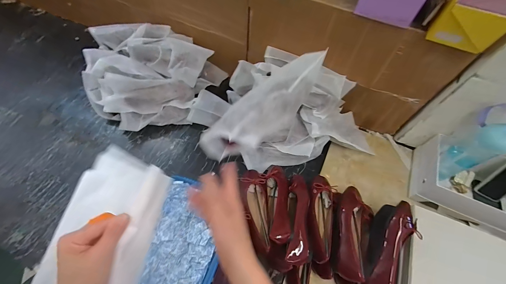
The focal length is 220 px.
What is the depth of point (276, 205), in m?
0.601
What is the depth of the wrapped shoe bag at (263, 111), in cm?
46.1
